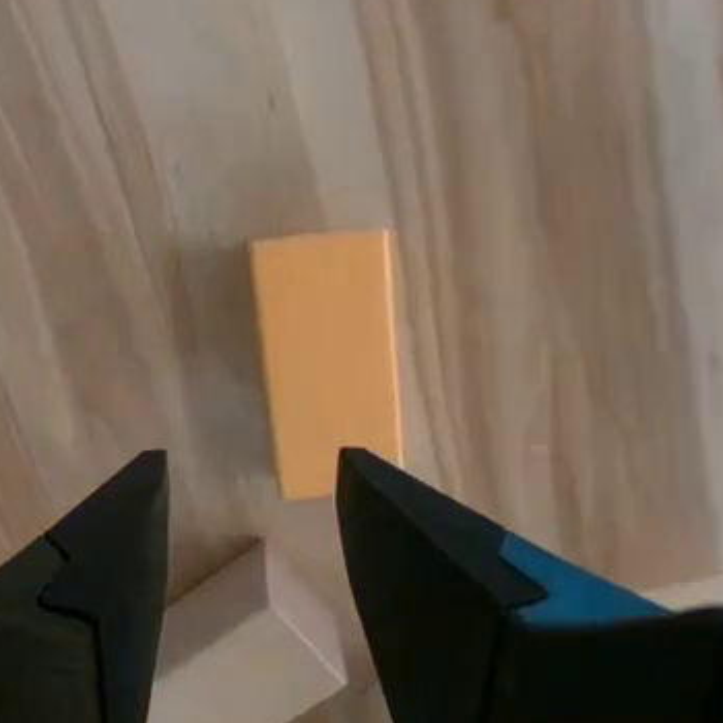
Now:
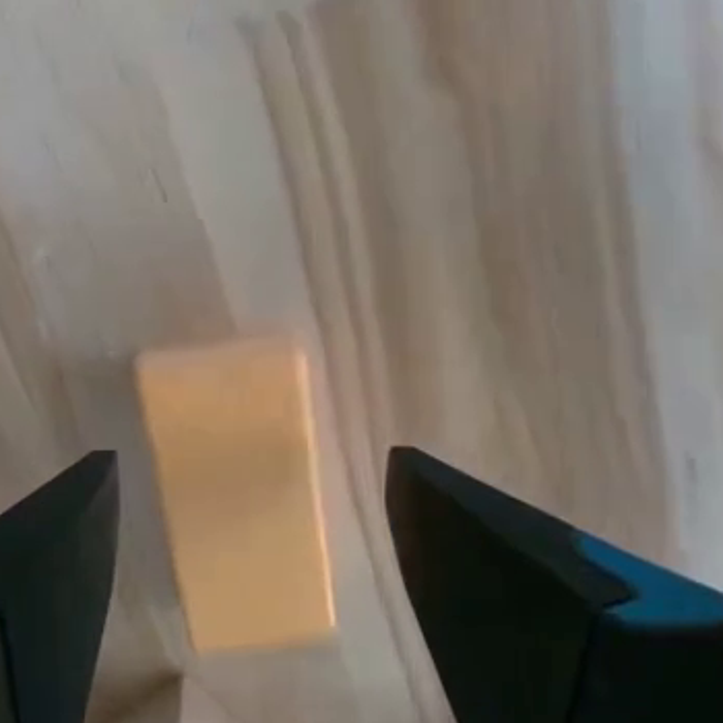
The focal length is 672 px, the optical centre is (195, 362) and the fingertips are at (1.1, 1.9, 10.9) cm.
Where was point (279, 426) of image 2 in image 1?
[367, 299]
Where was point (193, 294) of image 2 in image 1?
[292, 191]
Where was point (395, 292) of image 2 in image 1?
[461, 195]
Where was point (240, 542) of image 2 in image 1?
[329, 400]
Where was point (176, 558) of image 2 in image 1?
[274, 417]
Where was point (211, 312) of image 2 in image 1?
[307, 208]
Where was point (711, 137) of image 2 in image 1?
out of view
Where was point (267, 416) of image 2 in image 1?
[356, 297]
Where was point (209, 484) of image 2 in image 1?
[307, 349]
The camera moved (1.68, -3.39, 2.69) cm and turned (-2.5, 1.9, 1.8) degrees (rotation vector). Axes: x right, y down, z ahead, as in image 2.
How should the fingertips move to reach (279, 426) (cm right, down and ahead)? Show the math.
In image 1: (367, 299)
Lens distortion: small
Corrected for the turn = (367, 299) rotated by (2.5, -1.9, -1.8) degrees = (342, 265)
Parallax in y = 265 - 426 = -161 px
Pixels from centre = 265 - 362 = -97 px
Depth = (focal length * move down - pixels from centre * move ahead) / parallax = (672 * (-3.39) - (-97) * 2.69) / (-161) = (-2278.08 - (-260.93)) / (-161) = -2017.15 / (-161) = 12.5 cm
Right of the camera = (x - centre x) * depth / focal length = (279 - 195) * 12.5 / 672 = 1.6 cm
Down from the camera = (y - centre y) * depth / focal length = (426 - 362) * 12.5 / 672 = 1.2 cm
Offset = (right, down, depth) - fingertips = (1.6, 1.2, 12.5) - (1.1, 1.9, 10.9) = (0.5, -0.7, 1.6) cm
If I closed now, would that point be between the fingertips? no
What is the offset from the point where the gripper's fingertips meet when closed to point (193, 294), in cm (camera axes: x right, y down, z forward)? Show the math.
In image 1: (292, 191)
Lens distortion: small
Corrected for the turn = (292, 191) rotated by (2.5, -1.9, -1.8) degrees = (264, 158)
Parallax in y = 158 - 294 = -136 px
Pixels from centre = 158 - 362 = -204 px
Depth = (focal length * move down - pixels from centre * move ahead) / parallax = (672 * (-3.39) - (-204) * 2.69) / (-136) = (-2278.08 - (-548.76)) / (-136) = -1729.32 / (-136) = 12.7 cm
Right of the camera = (x - centre x) * depth / focal length = (193 - 195) * 12.7 / 672 = 0.0 cm
Down from the camera = (y - centre y) * depth / focal length = (294 - 362) * 12.7 / 672 = -1.3 cm
Offset = (right, down, depth) - fingertips = (0.0, -1.3, 12.7) - (1.1, 1.9, 10.9) = (-1.1, -3.2, 1.8) cm
If I closed now, would that point be between the fingertips? no
